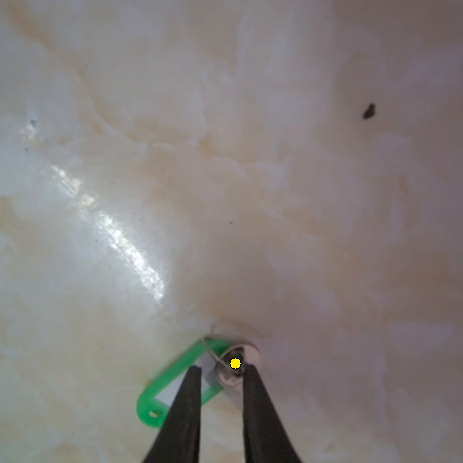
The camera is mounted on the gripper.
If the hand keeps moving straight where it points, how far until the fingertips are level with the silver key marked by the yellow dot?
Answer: 0.7 centimeters
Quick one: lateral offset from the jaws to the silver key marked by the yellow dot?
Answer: 0.7 centimeters to the right
